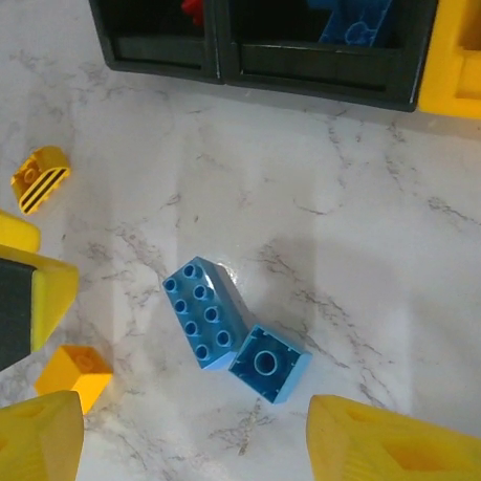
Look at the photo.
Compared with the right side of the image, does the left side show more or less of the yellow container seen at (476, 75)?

less

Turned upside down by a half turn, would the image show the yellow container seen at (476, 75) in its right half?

no

